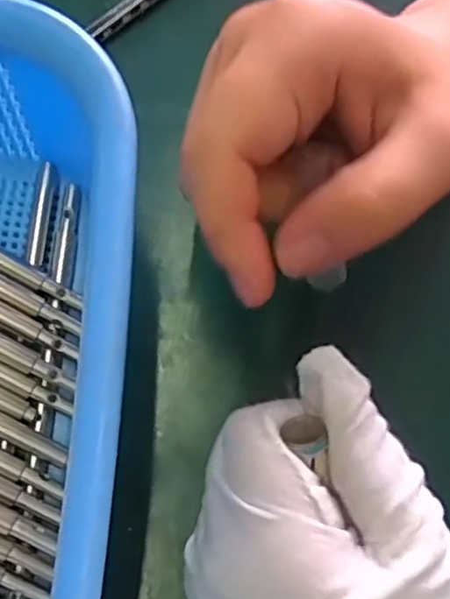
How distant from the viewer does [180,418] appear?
0.822 feet

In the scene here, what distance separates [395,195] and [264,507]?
8.5 cm

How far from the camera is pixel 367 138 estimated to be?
189 millimetres

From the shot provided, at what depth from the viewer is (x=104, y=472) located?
0.175 metres

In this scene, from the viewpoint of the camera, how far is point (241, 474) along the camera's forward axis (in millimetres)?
183

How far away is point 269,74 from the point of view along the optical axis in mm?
170

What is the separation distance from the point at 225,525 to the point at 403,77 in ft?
0.412

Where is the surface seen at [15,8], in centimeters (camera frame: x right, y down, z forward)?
(-6.2, -8.5, 20.4)

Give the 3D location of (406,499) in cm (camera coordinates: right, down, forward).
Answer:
(4.7, 5.3, 17.9)

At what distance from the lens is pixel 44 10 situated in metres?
0.206

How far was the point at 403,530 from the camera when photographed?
17.6 centimetres

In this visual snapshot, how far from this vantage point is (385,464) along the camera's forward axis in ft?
0.596

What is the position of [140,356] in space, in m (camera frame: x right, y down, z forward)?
(-0.033, 0.023, 0.256)

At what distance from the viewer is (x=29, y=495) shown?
0.736 feet
